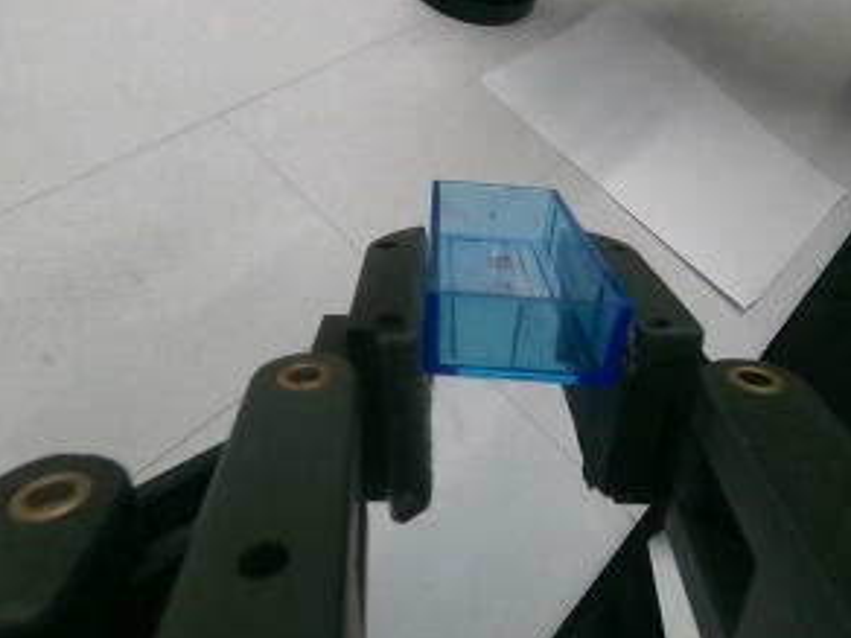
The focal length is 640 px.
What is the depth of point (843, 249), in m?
0.300
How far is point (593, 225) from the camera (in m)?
0.247
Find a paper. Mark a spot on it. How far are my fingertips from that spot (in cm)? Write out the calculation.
Where the fingertips would meet: pixel (479, 316), depth ≈ 10.8 cm
Paper: pixel (604, 88), depth ≈ 28.9 cm
Forward = object depth − fingertip depth = 28.9 − 10.8 = 18.1 cm
Right of the fingertips ≈ 6.5 cm
Down from the fingertips ≈ -11.2 cm
Total distance = √(forward² + right² + down²) = √(18.1² + 6.5² + (-11.2)²) = 22.3 cm
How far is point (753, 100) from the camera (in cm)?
31.4
